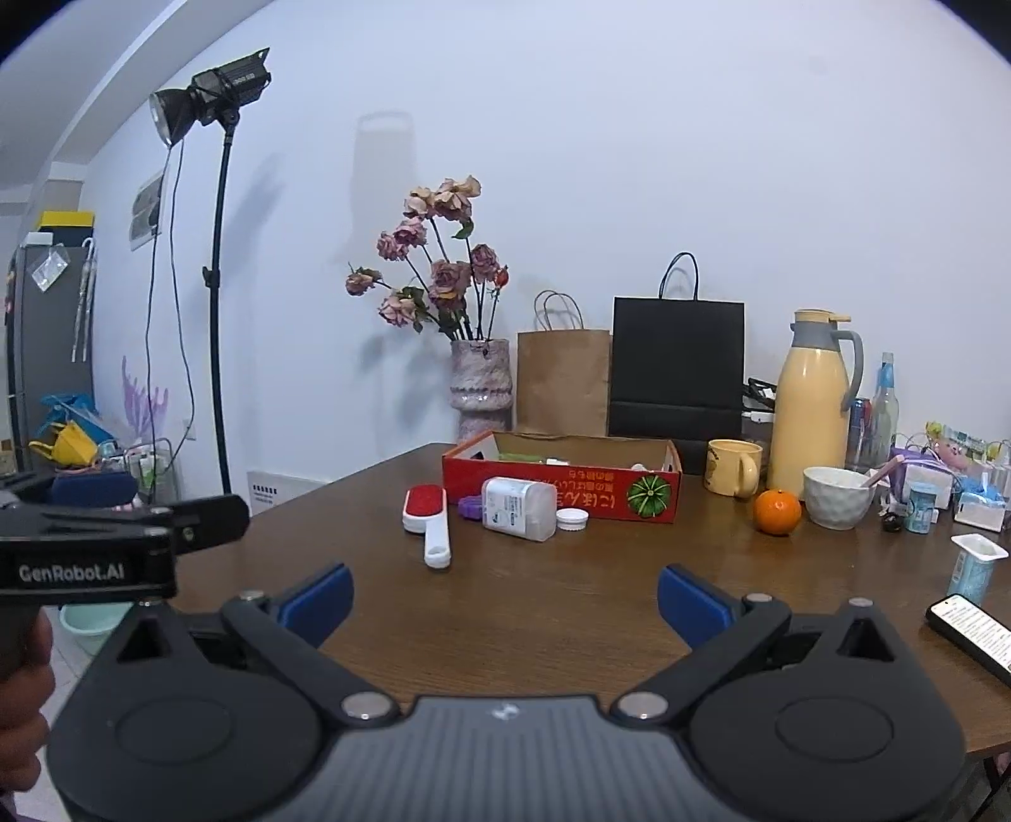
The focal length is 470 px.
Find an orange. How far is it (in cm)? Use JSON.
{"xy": [777, 509], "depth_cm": 52.2}
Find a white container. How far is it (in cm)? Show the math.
Position in the image: (517, 506)
Edges: (482, 504), (555, 513)
Span in the image = √((555 - 482)² + (513 - 504)²) = 74 px
Real span ≈ 8.8 cm
Distance = focal length × real span / span in the image = 470 × 8.8 / 74 = 55.9 cm
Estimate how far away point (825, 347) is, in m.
0.613
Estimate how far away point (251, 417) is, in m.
1.395
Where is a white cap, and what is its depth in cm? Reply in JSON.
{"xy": [570, 518], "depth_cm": 57.9}
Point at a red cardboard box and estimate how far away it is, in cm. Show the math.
Position in the image: (598, 480)
Edges: (443, 466), (679, 482)
Span in the image = √((679 - 443)² + (482 - 466)²) = 237 px
Real span ≈ 32.2 cm
Distance = focal length × real span / span in the image = 470 × 32.2 / 237 = 63.9 cm
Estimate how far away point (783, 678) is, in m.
0.056
